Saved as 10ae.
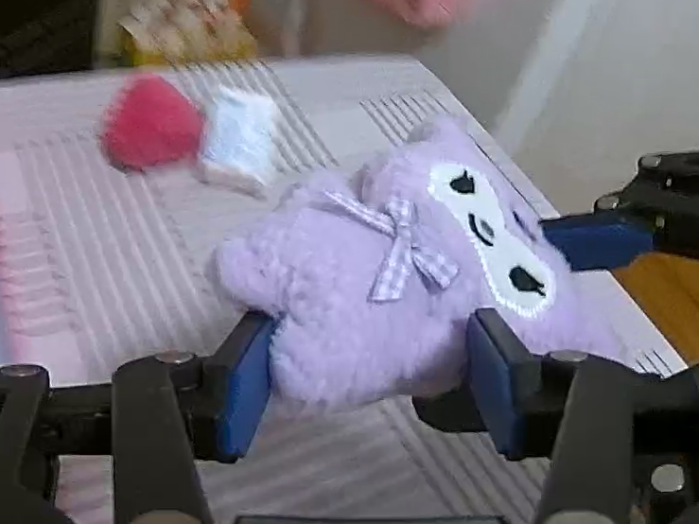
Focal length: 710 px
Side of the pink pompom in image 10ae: left.
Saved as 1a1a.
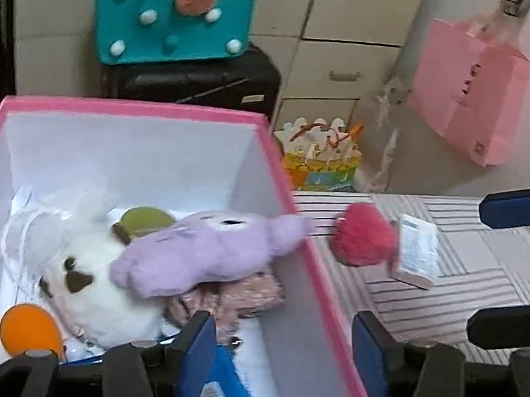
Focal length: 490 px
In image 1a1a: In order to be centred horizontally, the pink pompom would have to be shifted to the left.
